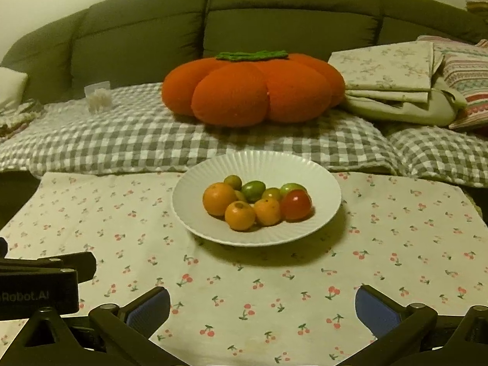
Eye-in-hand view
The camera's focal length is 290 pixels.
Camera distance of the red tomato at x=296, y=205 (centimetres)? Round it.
32 centimetres
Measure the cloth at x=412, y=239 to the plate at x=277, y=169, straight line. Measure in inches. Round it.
8 inches
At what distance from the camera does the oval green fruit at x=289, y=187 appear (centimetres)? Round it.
35 centimetres
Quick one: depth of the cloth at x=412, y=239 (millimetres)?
328 millimetres
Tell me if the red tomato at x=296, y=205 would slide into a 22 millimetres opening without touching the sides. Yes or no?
no
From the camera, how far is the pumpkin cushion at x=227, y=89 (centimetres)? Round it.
41 centimetres
